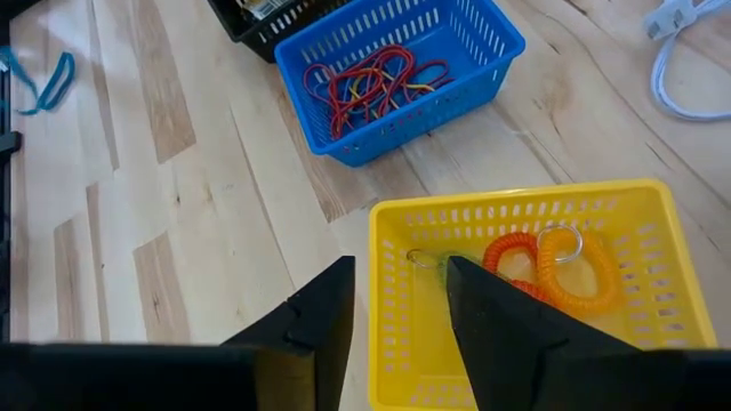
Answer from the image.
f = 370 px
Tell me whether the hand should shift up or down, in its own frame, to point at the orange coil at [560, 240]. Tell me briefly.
You'd move down.
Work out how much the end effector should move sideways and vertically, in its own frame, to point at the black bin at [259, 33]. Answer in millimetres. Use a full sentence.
It's 105 millimetres left and 85 millimetres up in the gripper's frame.
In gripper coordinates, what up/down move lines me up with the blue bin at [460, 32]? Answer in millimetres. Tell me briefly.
Move the gripper 84 millimetres up.
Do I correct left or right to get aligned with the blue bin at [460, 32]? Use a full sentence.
In this image, the blue bin at [460, 32] sits on the gripper's right.
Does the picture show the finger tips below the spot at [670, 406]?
No.
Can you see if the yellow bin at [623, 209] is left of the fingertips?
no
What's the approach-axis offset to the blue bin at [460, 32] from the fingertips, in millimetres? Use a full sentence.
The axial distance from the jaws to the blue bin at [460, 32] is 237 millimetres.
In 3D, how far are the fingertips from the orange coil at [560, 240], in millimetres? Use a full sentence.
Right now, the orange coil at [560, 240] is 163 millimetres from the gripper tips.
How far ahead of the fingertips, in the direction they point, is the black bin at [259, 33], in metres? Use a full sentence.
Projected onto the approach axis, the distance from the fingertips to the black bin at [259, 33] comes to 0.261 metres.
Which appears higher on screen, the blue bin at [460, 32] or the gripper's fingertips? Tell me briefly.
The blue bin at [460, 32] is higher in the photo.
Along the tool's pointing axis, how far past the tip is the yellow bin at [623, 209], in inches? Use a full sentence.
In the pointing direction, the distance still to close between the jaws and the yellow bin at [623, 209] is 3.7 inches.
